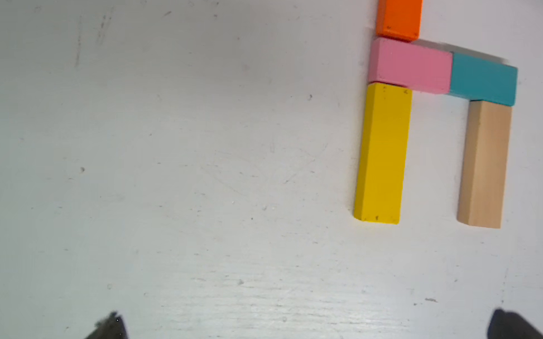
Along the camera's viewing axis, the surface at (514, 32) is 27 cm out.
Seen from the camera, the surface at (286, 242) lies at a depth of 26 cm.
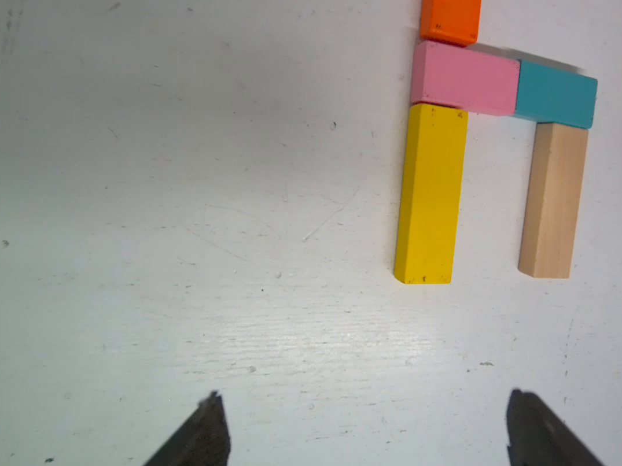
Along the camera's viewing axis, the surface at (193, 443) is 9 cm out.
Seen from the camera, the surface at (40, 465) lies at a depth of 20 cm.
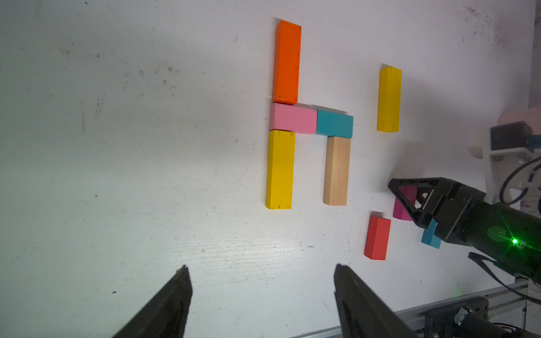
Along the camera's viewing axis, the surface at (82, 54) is 17 cm out.
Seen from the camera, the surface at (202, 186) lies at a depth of 21 cm.
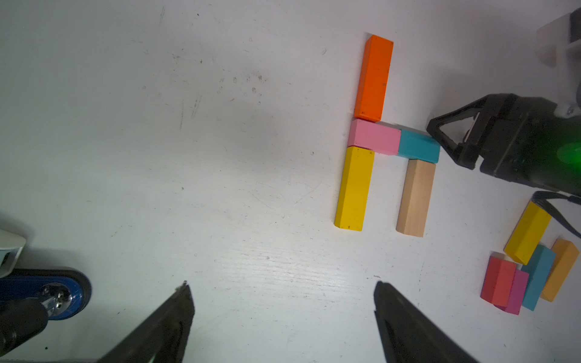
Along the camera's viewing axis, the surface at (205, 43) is 21 cm out.
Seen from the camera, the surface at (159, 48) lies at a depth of 20 cm.
